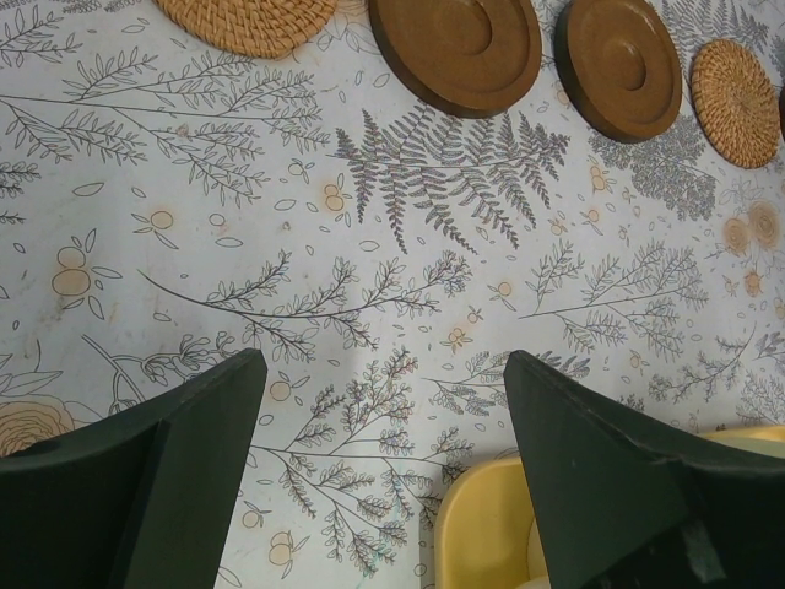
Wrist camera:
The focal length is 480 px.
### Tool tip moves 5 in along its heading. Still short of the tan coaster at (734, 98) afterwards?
Yes.

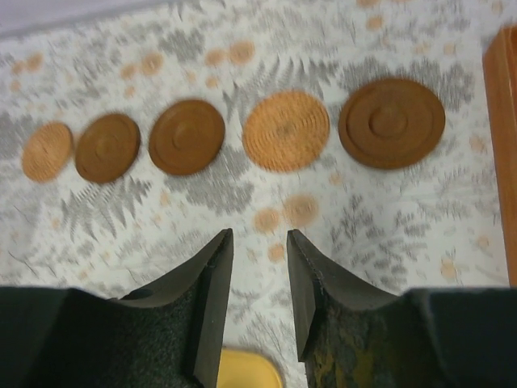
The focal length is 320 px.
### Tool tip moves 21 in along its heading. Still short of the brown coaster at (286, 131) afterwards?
No.

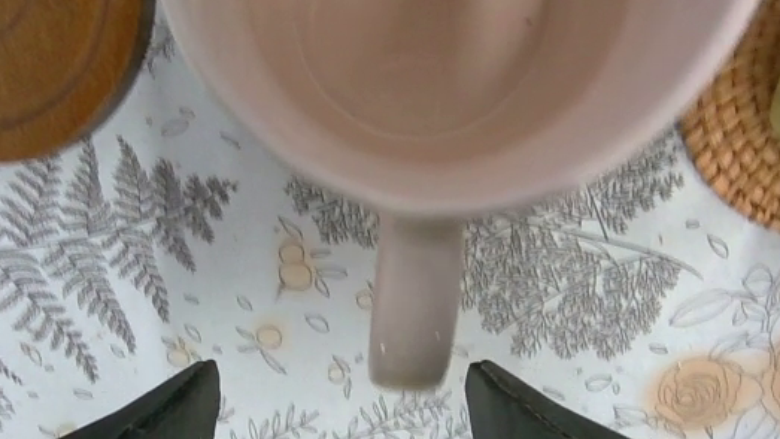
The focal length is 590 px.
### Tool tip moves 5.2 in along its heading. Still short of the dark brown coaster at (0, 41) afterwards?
No.

